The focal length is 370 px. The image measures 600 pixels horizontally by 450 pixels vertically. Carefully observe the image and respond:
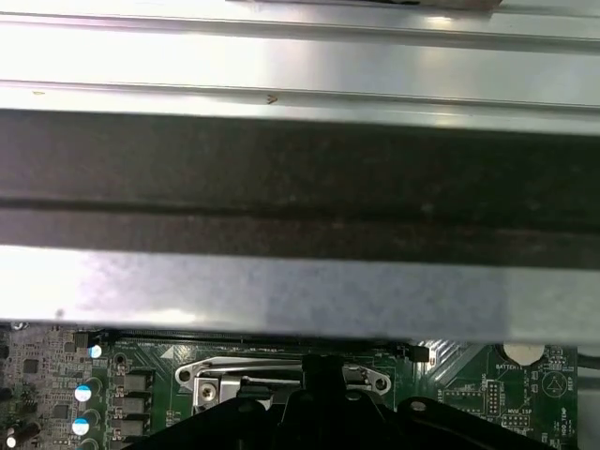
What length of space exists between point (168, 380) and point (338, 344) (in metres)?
0.08

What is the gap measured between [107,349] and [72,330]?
1.9 cm

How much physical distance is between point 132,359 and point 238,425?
0.10m

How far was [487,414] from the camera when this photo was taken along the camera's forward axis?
0.582 ft

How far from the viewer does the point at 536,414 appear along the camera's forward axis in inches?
7.00

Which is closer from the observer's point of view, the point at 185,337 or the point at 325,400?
the point at 325,400

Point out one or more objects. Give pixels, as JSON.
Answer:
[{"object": "case wall", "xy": [300, 187]}]

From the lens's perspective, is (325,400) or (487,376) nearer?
(325,400)

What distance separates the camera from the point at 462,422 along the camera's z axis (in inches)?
3.79

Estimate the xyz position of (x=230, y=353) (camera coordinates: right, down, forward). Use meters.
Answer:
(-0.032, 0.060, 0.178)

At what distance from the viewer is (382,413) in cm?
10.3

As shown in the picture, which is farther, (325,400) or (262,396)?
(262,396)

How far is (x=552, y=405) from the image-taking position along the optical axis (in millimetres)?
178

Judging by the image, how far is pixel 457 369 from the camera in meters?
0.18

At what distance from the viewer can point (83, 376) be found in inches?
6.98

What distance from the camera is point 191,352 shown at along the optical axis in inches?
7.01

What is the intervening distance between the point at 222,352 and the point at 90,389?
62mm

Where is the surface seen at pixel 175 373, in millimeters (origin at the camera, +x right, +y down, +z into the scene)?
(-58, 69, 177)
